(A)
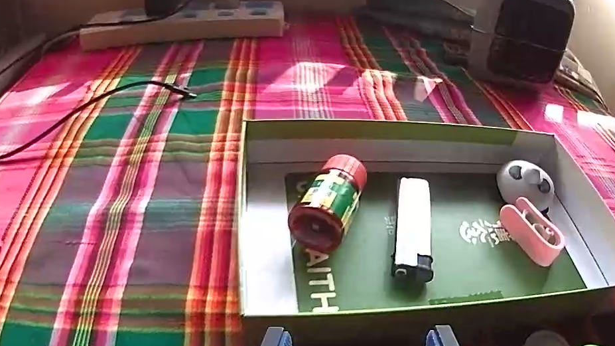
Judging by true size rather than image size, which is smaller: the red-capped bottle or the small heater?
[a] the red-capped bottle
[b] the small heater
[a]
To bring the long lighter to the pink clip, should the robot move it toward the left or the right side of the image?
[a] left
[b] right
[b]
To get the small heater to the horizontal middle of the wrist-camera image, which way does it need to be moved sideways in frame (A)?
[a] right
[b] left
[b]
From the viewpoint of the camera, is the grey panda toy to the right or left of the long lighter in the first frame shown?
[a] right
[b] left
[a]
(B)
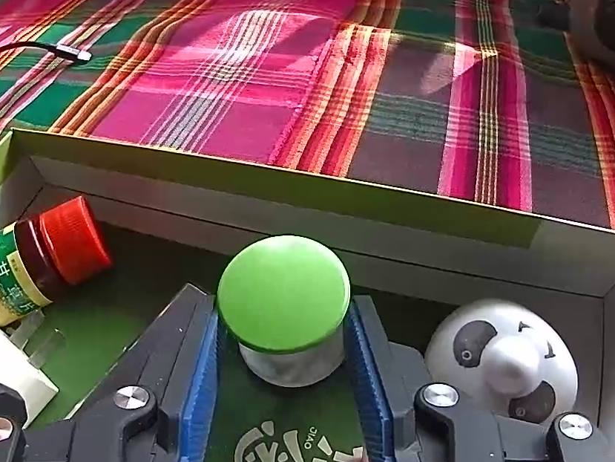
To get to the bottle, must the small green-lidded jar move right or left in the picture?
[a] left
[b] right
[a]
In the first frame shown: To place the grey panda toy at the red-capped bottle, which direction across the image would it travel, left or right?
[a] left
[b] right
[a]
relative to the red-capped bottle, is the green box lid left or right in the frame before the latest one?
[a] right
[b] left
[a]
